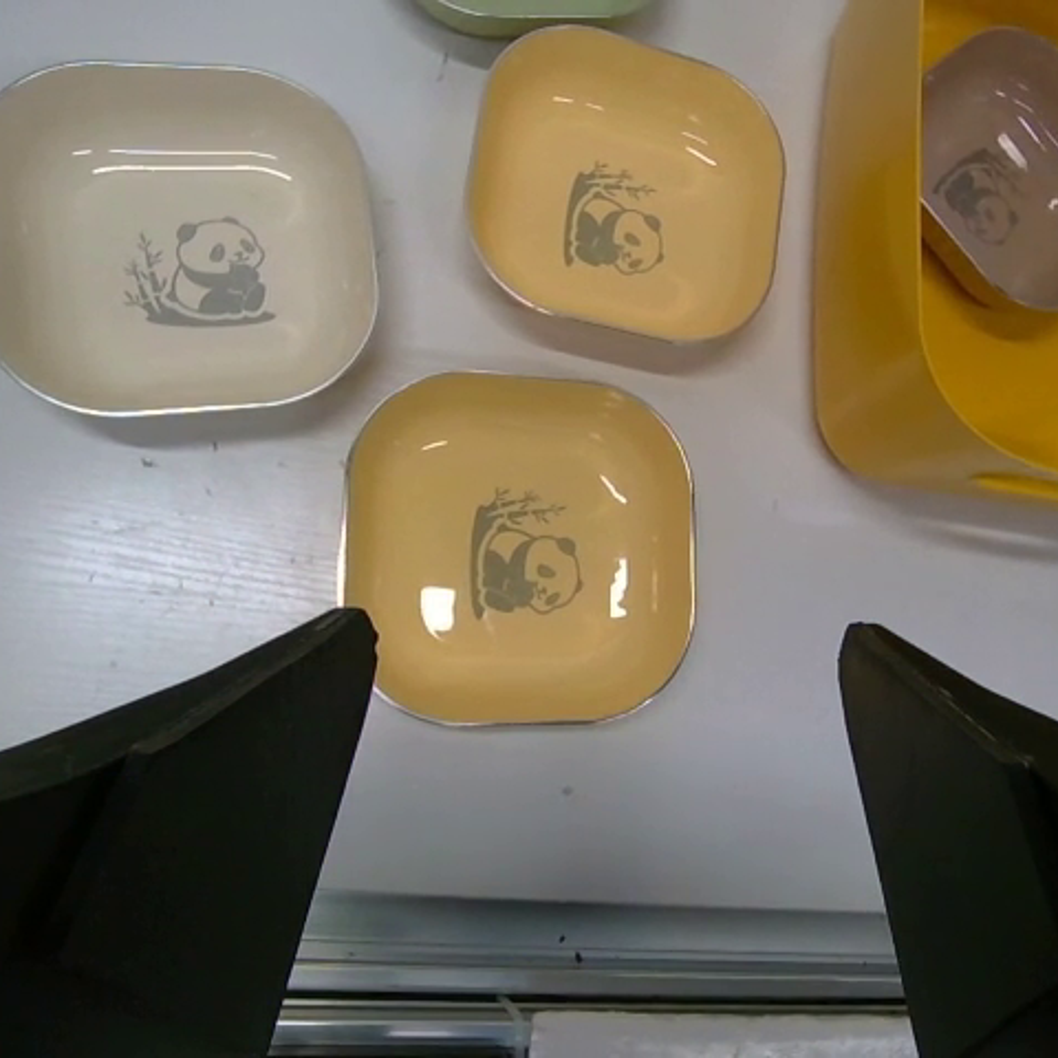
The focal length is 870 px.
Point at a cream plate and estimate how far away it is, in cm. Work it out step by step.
Location: (170, 236)
Edges: (170, 67), (170, 413)
Size in the image = 413 - 67 = 346 px
Real size ≈ 14.0 cm
Distance = focal length * real size / size in the image = 870 * 14.0 / 346 = 35.2 cm
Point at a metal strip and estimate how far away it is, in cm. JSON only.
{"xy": [594, 970], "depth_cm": 38.1}
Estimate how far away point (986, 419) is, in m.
0.454
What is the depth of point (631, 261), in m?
0.414
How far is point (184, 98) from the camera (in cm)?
35.3
